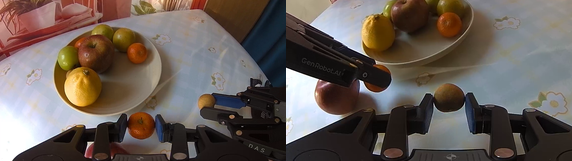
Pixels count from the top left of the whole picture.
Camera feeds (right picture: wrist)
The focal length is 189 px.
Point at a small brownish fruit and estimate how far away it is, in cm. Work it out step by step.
Location: (449, 97)
Opposite edges: (448, 83), (450, 112)
Apparent size = √((450 - 448)² + (112 - 83)²) = 29 px
True size ≈ 2.2 cm
Distance from the camera = focal length × true size / apparent size = 189 × 2.2 / 29 = 14.3 cm
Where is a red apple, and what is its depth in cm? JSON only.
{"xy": [337, 98], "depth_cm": 19.5}
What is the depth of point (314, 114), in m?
0.234
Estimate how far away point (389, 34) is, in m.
0.281
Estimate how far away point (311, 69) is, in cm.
10.7
